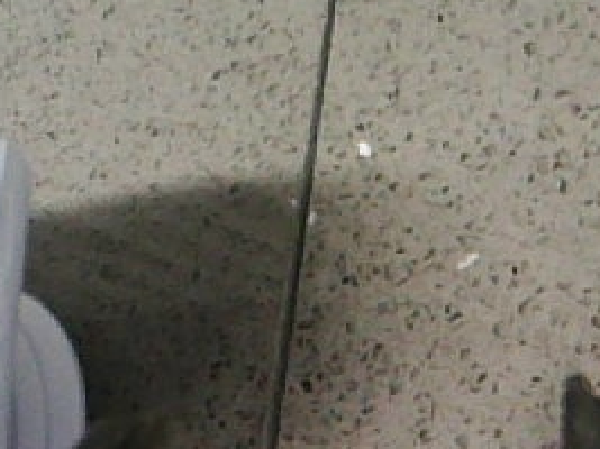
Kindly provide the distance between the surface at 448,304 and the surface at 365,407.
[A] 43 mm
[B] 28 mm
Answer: [B]
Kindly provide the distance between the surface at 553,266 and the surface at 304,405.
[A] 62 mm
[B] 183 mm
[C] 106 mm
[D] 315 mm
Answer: [A]
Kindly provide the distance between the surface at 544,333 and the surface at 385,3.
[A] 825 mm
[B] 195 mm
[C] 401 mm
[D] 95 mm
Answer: [D]
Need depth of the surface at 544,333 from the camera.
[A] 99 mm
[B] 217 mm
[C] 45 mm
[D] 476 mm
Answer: [B]
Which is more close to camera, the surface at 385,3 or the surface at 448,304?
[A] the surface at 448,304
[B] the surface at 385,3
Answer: [A]
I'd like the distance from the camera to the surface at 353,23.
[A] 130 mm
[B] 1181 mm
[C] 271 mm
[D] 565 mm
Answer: [C]
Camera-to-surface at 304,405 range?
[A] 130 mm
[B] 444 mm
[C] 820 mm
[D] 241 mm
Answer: [D]
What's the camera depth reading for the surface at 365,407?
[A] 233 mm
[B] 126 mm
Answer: [A]
